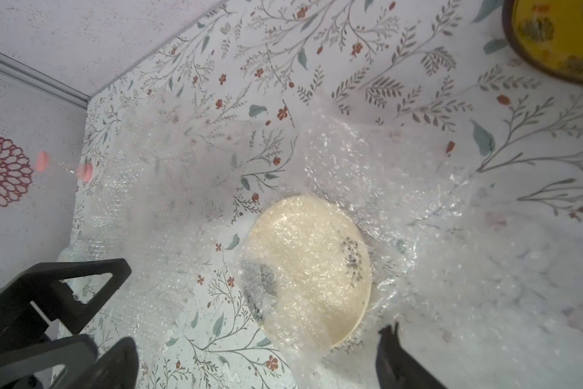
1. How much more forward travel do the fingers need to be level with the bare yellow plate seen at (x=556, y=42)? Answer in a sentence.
The approach depth from the fingertips to the bare yellow plate seen at (x=556, y=42) is about 7 in.
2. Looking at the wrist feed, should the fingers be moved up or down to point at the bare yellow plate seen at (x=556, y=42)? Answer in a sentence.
Aiming the end effector at the bare yellow plate seen at (x=556, y=42) requires, in the camera image, a move up.
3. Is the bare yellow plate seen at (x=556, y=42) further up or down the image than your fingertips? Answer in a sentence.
The bare yellow plate seen at (x=556, y=42) is further up in the image.
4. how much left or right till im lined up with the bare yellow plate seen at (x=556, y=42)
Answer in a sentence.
Taken left-right from the claw, the bare yellow plate seen at (x=556, y=42) is located 9 in right.
